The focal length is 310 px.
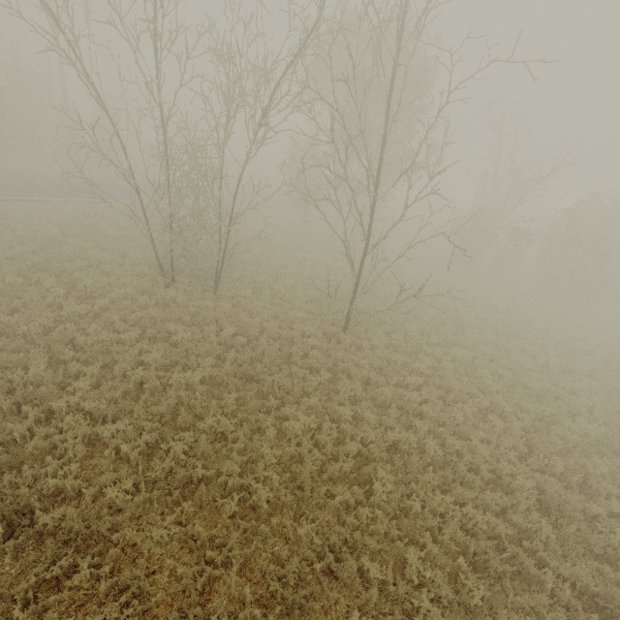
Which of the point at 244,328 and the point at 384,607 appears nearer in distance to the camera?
the point at 384,607

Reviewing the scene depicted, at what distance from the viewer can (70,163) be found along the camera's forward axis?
88.1ft

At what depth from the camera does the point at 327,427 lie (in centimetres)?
860

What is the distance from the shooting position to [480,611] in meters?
5.61

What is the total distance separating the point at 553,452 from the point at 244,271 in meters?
13.9

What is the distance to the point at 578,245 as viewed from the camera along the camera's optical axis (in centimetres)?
2016

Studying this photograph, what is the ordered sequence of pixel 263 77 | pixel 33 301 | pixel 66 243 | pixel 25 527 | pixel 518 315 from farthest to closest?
pixel 518 315 > pixel 66 243 > pixel 33 301 > pixel 263 77 > pixel 25 527

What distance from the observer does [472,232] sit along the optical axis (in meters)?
22.8

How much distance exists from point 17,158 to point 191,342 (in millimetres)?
27634

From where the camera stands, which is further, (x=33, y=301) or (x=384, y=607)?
(x=33, y=301)

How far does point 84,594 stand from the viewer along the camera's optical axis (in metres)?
5.08

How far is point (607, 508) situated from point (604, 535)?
1283 millimetres

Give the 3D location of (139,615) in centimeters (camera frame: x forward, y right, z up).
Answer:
(498, -275, -491)

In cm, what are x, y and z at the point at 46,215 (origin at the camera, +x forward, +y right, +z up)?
(1609, -1370, 490)

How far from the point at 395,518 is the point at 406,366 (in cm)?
583

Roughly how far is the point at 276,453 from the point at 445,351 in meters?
8.96

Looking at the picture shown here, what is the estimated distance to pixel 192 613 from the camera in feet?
16.0

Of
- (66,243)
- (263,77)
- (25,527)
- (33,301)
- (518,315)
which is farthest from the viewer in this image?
(518,315)

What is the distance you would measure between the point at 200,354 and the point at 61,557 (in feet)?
18.7

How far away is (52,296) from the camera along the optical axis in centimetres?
1086

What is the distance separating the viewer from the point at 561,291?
921 inches

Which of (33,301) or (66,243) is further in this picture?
(66,243)
